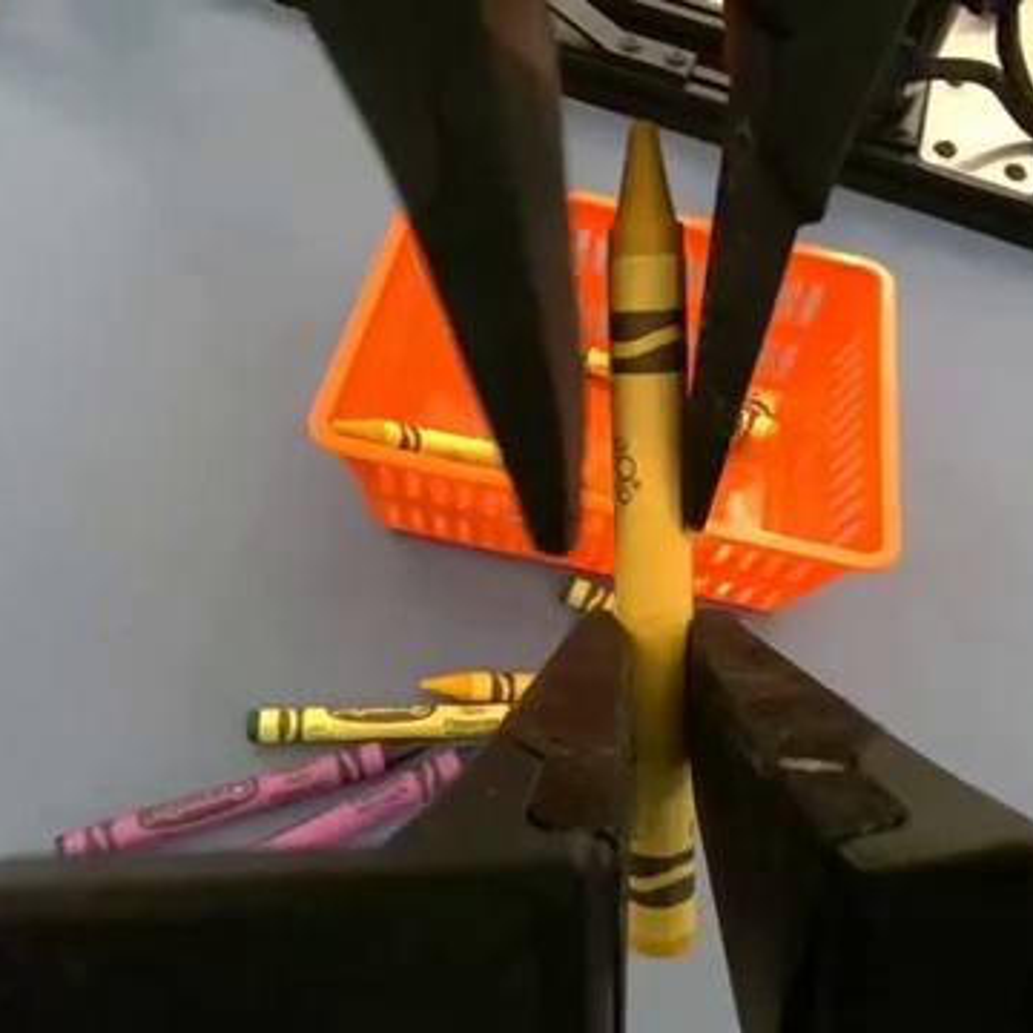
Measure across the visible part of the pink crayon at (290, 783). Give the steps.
Actual size ≈ 8.8 cm
Opposite edges: (62, 852), (416, 746)
Size in pixels = √((416 − 62)² + (852 − 746)²) = 370 px
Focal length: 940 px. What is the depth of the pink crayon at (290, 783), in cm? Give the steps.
Depth = focal length × actual size ÷ size in pixels = 940 × 8.8 ÷ 370 = 22.4 cm
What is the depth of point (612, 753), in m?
0.072
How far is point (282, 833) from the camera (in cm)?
23.1
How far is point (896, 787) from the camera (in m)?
0.067
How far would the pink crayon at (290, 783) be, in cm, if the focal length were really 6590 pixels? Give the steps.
Depth = focal length × actual size ÷ size in pixels = 6590 × 8.8 ÷ 370 = 156.7 cm
